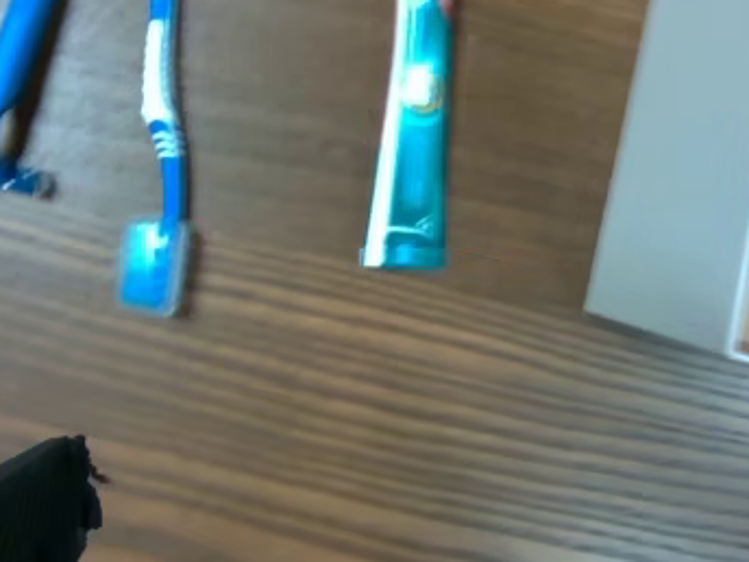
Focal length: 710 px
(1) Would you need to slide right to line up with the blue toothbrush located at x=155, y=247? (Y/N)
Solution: N.
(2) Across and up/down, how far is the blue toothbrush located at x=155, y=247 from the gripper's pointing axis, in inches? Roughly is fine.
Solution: left: 4 / down: 2
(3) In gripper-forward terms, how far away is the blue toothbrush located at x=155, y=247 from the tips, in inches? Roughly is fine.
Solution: 6
